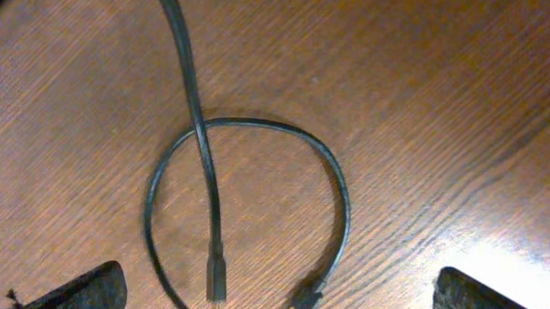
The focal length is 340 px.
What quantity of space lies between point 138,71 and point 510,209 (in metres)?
0.286

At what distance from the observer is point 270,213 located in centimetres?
24.3

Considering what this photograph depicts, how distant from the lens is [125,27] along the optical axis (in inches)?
9.88

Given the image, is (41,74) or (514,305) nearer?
(514,305)

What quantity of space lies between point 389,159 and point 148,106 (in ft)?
0.590

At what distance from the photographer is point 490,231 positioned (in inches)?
9.11

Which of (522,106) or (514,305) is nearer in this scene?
(514,305)

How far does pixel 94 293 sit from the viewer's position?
0.259 feet

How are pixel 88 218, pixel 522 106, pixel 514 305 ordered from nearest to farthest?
pixel 514 305, pixel 522 106, pixel 88 218

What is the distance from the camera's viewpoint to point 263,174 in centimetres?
24.3

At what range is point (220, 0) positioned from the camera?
0.246 metres

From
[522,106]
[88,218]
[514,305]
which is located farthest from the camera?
[88,218]

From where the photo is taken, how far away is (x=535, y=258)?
229mm

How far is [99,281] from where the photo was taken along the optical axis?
81 mm

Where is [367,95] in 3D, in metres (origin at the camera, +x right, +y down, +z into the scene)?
(0.066, -0.042, 0.238)

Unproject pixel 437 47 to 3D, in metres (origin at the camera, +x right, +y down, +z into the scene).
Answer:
(0.115, -0.076, 0.234)

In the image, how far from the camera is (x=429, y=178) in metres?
0.235

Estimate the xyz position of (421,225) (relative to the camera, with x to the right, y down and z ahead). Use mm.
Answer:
(105, 50, 235)

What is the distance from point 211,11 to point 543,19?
0.235 meters

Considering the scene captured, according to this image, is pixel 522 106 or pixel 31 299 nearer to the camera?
pixel 522 106

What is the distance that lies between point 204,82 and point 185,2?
61 mm

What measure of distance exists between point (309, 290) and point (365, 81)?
0.507 feet

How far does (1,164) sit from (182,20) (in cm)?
17.7
